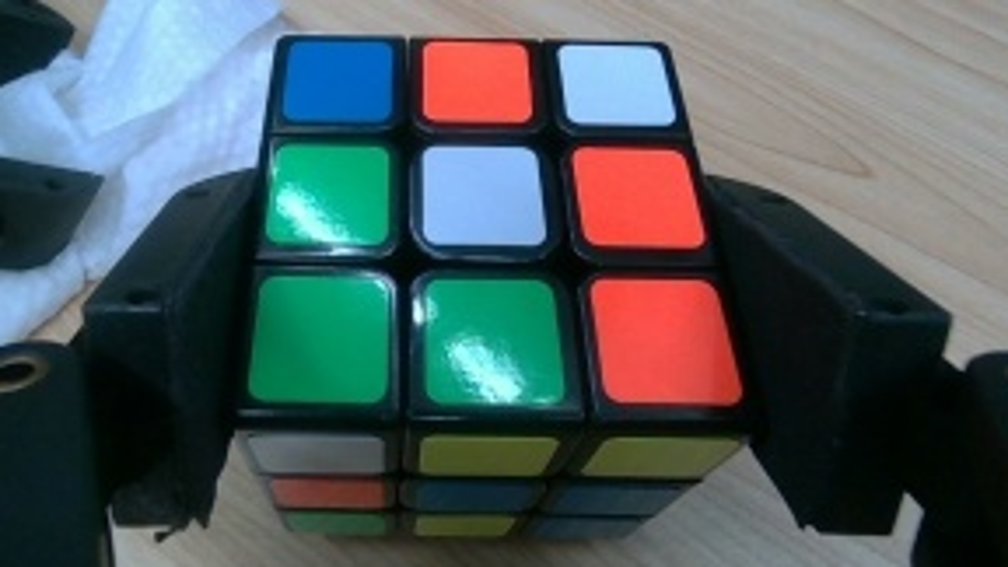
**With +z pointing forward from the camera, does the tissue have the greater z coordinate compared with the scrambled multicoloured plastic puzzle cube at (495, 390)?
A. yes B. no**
A.

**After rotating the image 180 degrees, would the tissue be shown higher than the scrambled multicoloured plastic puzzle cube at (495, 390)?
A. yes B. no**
B.

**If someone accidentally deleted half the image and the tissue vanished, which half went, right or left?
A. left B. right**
A.

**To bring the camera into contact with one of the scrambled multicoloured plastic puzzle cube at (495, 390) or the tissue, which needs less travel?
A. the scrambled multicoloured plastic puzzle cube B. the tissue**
A.

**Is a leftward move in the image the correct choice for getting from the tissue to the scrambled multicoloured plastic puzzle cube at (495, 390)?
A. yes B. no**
B.

